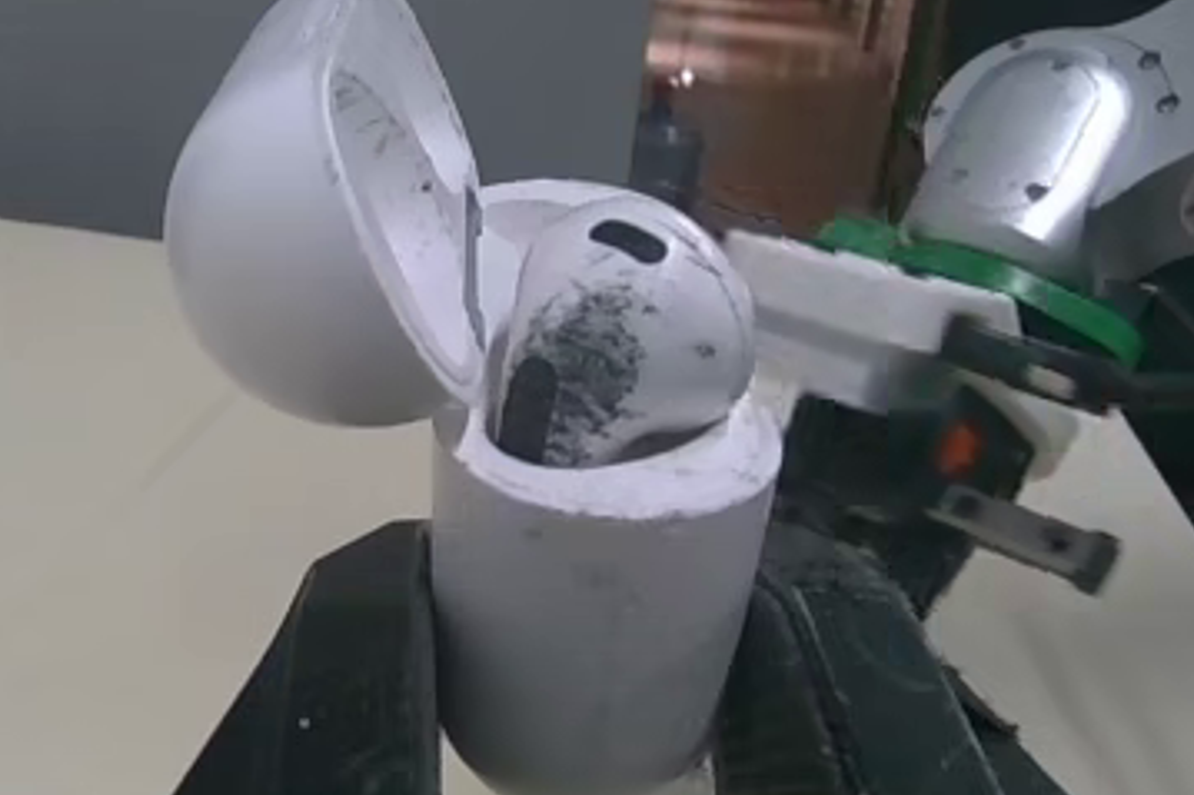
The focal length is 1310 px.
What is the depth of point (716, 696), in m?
0.081
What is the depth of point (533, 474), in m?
0.073
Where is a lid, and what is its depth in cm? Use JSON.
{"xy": [324, 177], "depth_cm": 7.0}
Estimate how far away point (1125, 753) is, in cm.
33.6
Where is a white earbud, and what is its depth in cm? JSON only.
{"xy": [630, 360], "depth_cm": 7.3}
